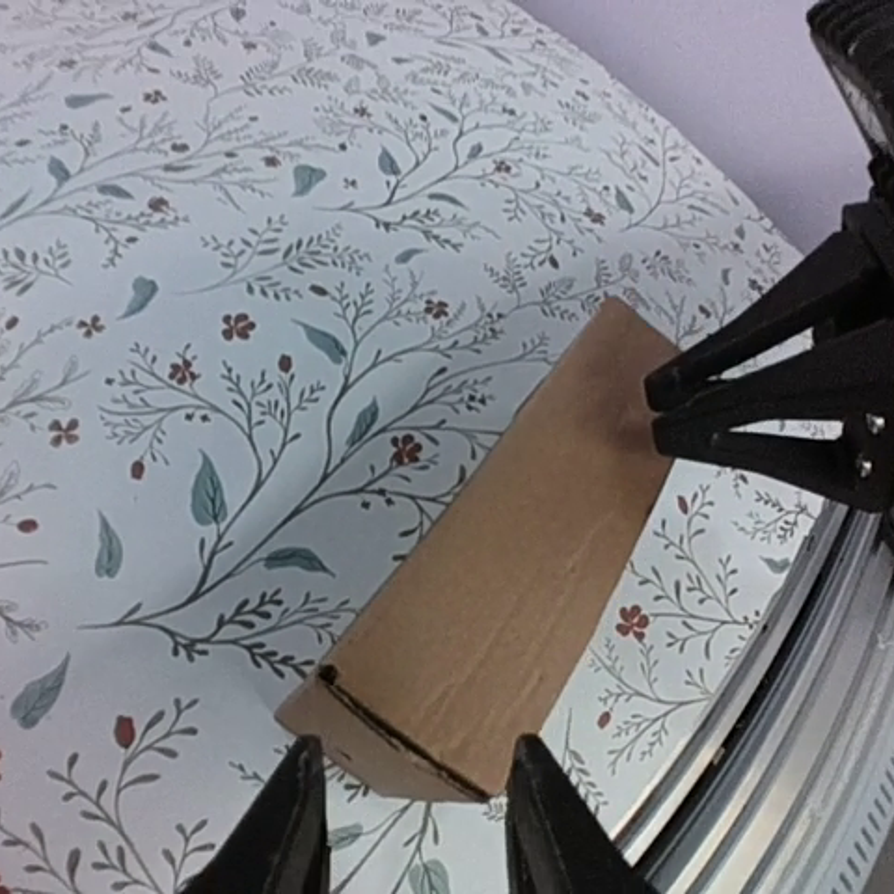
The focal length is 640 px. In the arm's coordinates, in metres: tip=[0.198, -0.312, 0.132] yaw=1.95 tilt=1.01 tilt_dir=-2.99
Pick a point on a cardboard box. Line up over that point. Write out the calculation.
Cardboard box: pixel (457, 660)
Going straight down, the gripper lands at: (293, 770)
Offset right in the picture ≈ 0.024 m
Offset up in the picture ≈ 0.027 m
Picture right, in the arm's axes = (cos(yaw), sin(yaw)) = (cos(1.95), sin(1.95)) = (-0.370, 0.929)
Picture up, in the arm's axes = (-sin(yaw), cos(yaw)) = (-0.929, -0.370)
Move = offset right × picture right + offset up × picture up = 0.024 × (-0.370, 0.929) + 0.027 × (-0.929, -0.370) = (-0.034, 0.012) m
New position = tip + move = (0.198, -0.312) + (-0.034, 0.012) = (0.164, -0.300) m
Distance to move = √((-0.034)² + 0.012²) = 0.036 m
Already lined up (within 0.02 m)? 0.036 ≥ 0.02, so no
